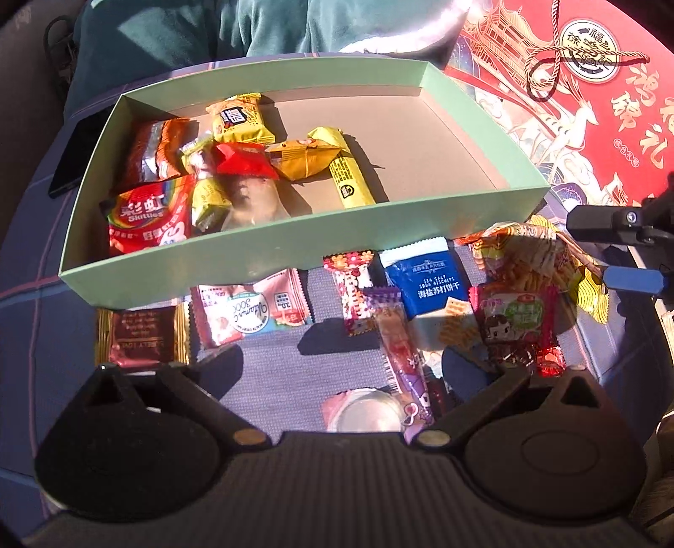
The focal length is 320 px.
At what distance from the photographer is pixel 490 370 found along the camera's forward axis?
93 millimetres

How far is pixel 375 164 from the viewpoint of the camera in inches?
11.25

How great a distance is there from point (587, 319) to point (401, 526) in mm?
296

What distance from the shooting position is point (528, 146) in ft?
1.033

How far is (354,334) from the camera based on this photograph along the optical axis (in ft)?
0.656

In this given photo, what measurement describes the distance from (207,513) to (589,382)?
0.102 m

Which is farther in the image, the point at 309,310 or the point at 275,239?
the point at 309,310

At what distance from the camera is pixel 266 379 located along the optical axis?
0.181 metres

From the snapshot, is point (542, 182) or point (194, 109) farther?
point (194, 109)

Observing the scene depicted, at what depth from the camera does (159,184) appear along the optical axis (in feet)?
0.690

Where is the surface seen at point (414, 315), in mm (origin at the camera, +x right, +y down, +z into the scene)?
(48, 30, 198)

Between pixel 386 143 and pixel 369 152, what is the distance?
2.8 cm

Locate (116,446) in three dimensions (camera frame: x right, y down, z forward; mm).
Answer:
(-47, 37, 45)

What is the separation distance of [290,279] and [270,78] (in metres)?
0.244

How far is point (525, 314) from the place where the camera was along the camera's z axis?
0.179m

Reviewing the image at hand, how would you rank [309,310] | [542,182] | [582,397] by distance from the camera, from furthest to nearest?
[542,182], [309,310], [582,397]

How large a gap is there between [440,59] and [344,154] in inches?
13.70

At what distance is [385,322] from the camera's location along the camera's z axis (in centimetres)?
19.1

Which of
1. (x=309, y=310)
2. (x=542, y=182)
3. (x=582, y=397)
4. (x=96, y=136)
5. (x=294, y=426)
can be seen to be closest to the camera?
(x=582, y=397)

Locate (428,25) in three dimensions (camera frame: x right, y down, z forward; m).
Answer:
(0.133, -0.371, 0.355)

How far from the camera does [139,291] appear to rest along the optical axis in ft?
0.567

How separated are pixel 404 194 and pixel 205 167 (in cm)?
16.9

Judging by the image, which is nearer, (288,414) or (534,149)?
(288,414)
